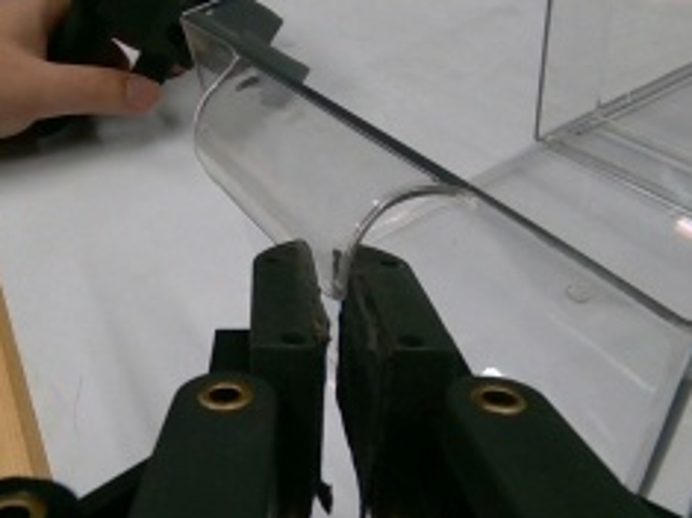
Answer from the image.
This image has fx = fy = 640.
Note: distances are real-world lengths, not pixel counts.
How far do you reckon the spot at pixel column 484, row 504 is from the spot at pixel column 125, row 407? No need to be exact. 158 mm.
Can you tell how far the spot at pixel column 125, row 322 is from the camera? No need to be exact. 225 mm.
Quick one: depth of the spot at pixel column 266, row 336? No need to be exact. 80 mm.
Let me know whether the spot at pixel column 502, row 475 is farther from the camera than 110 mm. No.
